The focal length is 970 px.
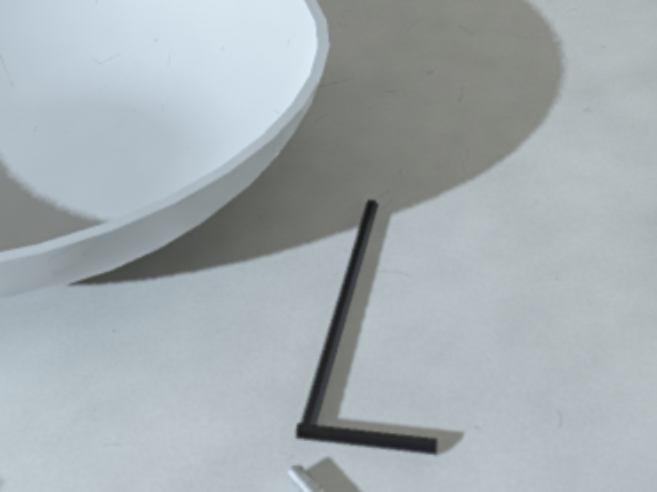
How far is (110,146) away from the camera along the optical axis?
0.886ft

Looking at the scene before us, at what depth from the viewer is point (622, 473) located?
0.178 m

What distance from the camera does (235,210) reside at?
0.816ft

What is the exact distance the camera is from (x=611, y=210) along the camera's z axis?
0.235 metres

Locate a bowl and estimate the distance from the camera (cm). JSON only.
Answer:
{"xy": [27, 118], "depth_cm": 28.6}

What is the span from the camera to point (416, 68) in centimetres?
29.6

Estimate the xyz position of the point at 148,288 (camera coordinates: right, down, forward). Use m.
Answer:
(-0.042, 0.010, 0.229)

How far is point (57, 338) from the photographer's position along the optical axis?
219 mm

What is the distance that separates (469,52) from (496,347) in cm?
12.6

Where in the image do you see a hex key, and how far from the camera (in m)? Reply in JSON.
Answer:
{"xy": [329, 357], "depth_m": 0.202}

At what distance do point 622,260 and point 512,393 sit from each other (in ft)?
0.157

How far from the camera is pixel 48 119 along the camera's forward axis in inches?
11.20

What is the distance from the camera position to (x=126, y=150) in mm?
268

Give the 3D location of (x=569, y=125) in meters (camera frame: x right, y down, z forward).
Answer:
(0.066, -0.033, 0.264)
